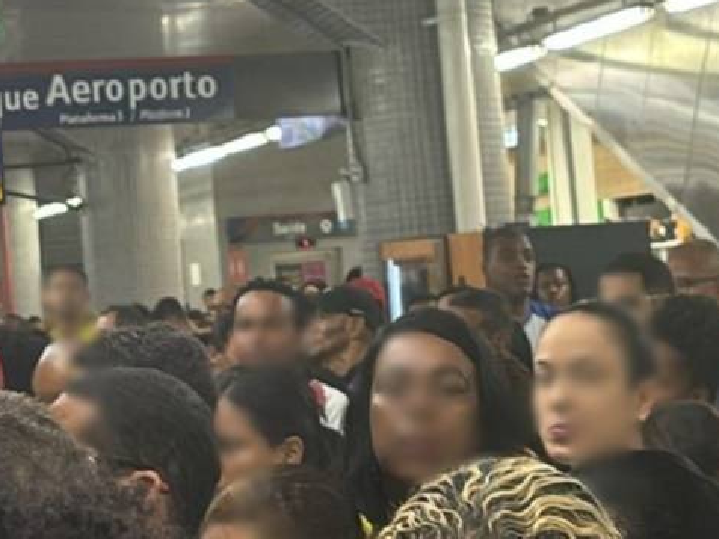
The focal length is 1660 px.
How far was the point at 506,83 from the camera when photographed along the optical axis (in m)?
18.8

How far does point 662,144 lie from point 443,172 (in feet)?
15.1

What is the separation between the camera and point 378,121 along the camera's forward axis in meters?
10.6

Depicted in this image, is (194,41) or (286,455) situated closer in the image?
(286,455)

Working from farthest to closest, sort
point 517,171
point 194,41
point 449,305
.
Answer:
point 517,171 → point 194,41 → point 449,305

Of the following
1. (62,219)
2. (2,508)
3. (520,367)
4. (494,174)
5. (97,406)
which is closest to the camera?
(2,508)

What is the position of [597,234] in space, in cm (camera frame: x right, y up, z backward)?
(138, 20, -967)

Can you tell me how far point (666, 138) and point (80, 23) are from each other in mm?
5275

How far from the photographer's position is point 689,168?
1430 cm

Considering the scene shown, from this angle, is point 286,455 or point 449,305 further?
point 449,305

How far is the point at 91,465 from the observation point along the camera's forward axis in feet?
4.62

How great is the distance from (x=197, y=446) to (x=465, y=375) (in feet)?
2.24

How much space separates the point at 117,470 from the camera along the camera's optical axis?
260 cm

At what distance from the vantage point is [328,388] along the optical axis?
16.8 feet

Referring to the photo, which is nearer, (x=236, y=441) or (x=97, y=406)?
(x=97, y=406)

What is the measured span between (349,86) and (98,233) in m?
8.66

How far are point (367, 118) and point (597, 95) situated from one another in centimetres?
488

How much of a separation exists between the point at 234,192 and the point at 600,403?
87.4 feet

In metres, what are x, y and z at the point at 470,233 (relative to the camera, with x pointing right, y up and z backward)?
(0.63, 0.21, -9.47)

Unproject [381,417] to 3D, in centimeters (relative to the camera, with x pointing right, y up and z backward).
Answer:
(4, -29, -323)

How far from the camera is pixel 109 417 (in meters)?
2.69

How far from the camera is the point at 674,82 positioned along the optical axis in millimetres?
14130

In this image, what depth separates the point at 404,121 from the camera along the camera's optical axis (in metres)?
10.5
